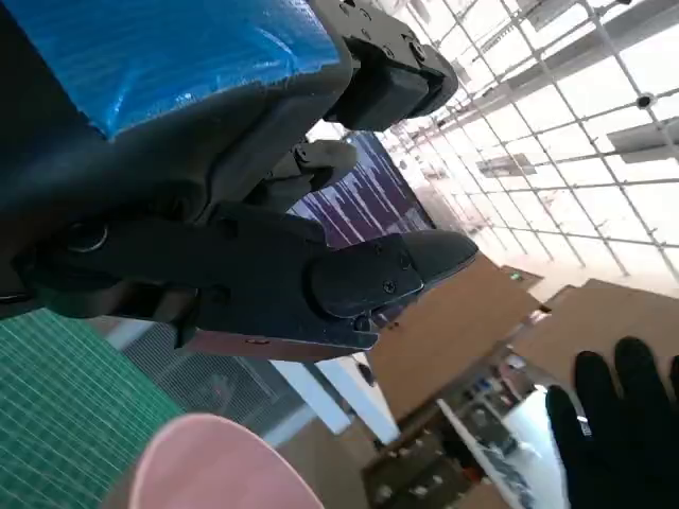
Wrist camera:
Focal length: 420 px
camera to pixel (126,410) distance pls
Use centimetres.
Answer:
32.7 centimetres.
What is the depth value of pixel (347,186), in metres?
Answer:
1.128 metres.
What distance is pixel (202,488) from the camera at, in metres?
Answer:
0.261 metres.
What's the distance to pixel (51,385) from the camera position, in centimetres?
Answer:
27.6 centimetres.
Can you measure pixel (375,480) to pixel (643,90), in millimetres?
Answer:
2898 millimetres.
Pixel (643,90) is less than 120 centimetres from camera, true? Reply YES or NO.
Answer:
NO.
